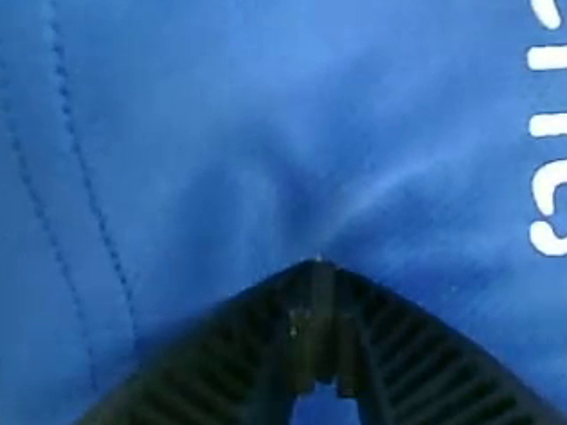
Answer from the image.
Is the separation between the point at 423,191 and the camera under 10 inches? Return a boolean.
true
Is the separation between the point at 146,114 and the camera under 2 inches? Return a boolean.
false
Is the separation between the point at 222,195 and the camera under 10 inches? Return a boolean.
true
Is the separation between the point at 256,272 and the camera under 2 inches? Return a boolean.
false
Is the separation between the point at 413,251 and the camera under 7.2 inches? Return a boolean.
true
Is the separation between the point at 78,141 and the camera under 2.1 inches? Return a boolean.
false
